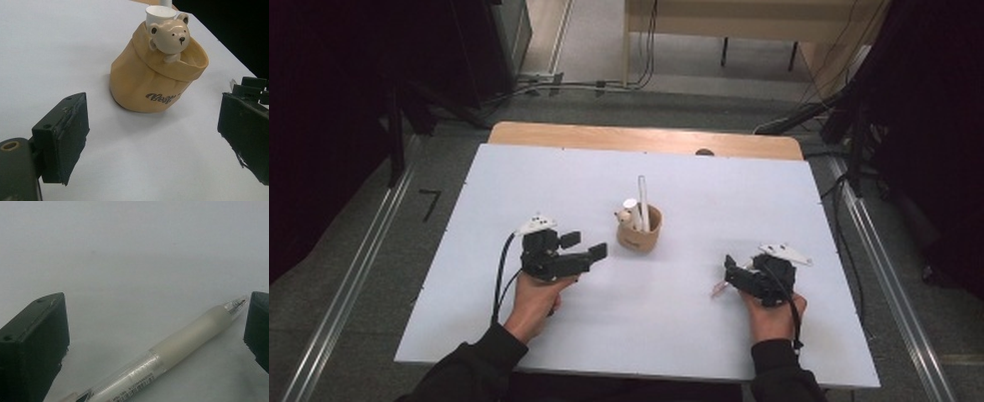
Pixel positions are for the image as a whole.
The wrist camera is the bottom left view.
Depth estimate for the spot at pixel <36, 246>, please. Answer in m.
0.151
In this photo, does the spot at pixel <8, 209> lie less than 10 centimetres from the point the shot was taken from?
no
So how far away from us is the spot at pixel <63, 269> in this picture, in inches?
5.5
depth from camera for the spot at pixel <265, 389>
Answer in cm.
9.5
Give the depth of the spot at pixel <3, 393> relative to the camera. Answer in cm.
6.6
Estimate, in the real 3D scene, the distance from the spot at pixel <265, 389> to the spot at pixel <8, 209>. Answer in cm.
19.5
